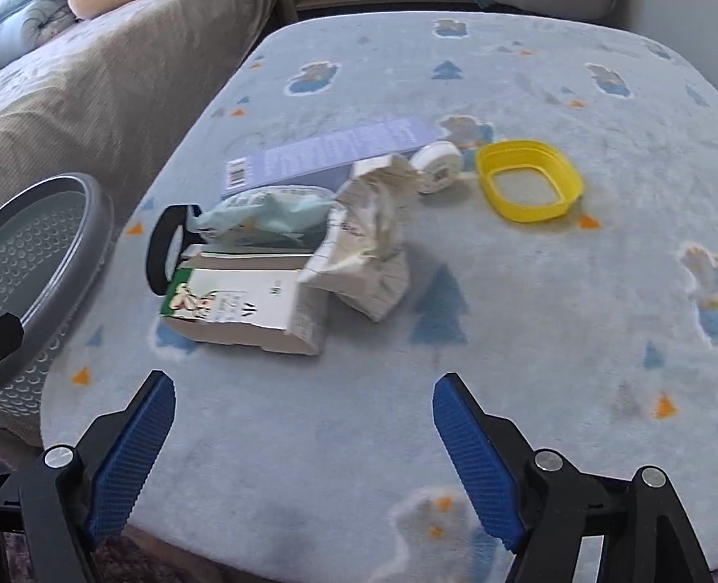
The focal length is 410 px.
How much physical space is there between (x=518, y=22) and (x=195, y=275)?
1.903ft

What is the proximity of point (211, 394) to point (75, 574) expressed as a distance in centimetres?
17.0

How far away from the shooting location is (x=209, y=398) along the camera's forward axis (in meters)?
0.203

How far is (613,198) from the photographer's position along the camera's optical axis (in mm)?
254

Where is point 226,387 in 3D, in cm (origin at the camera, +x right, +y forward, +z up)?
(-7.0, 20.5, -5.3)

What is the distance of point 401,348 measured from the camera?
21.0 centimetres

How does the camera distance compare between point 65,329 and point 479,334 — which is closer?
point 479,334

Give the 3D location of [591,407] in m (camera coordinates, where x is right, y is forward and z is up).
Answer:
(0.120, 0.175, -0.059)

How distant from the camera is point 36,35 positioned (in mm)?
977

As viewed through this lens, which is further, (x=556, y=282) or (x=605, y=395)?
(x=556, y=282)

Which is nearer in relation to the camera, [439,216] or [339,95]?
[439,216]

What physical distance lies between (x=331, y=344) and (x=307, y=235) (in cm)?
6.0

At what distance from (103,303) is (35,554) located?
251 millimetres

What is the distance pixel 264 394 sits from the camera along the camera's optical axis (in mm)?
202

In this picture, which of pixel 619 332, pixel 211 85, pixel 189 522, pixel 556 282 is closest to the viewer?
pixel 189 522

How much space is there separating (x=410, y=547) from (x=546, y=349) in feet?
0.391

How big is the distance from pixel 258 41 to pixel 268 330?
56.29 inches

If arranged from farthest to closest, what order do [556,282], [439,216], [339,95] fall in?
[339,95] > [439,216] > [556,282]

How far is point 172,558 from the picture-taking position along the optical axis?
1.379 feet

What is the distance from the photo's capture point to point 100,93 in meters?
0.627

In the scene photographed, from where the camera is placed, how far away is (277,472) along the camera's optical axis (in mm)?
177

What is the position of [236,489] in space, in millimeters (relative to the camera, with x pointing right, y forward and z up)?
(-56, 173, -97)

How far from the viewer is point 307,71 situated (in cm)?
42.0
